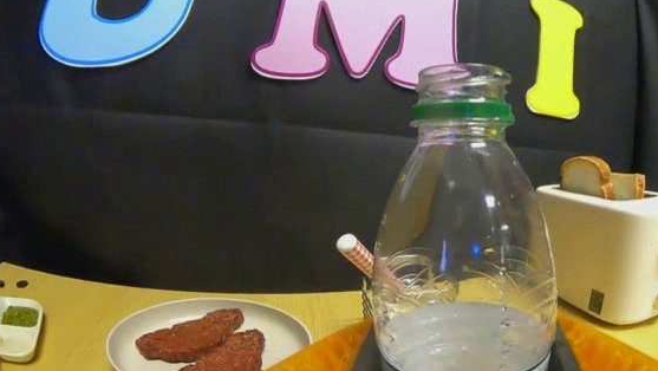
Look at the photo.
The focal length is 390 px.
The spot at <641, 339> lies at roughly 27.4 centimeters from the camera.
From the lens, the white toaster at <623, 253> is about 30.0 centimeters away.
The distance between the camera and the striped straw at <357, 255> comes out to 25.7 centimeters.
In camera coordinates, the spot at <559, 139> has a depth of 65.2 centimeters.
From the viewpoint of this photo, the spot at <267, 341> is 37.0 centimeters away.
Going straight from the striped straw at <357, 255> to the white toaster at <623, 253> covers 27.3 centimeters.
